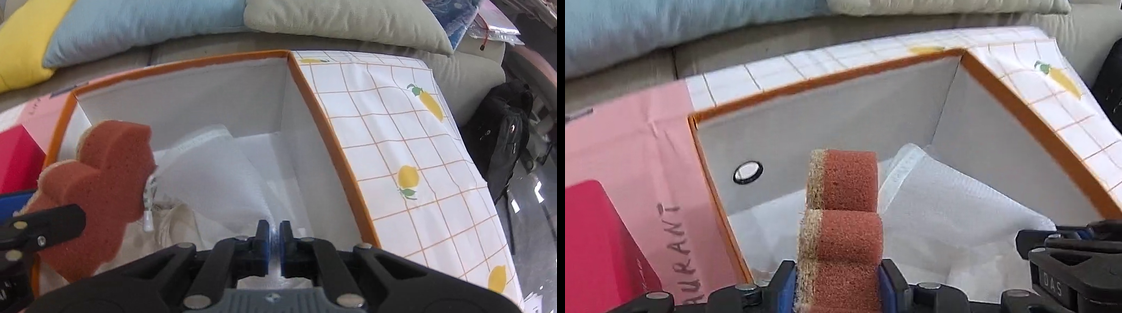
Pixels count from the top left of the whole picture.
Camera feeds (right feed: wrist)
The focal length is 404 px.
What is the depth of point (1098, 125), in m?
0.451
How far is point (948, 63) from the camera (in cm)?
30.5
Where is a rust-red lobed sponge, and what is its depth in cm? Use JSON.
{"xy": [840, 246], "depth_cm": 14.6}
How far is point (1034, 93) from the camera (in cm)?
46.9
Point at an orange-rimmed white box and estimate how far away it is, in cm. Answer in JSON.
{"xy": [818, 84], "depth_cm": 25.9}
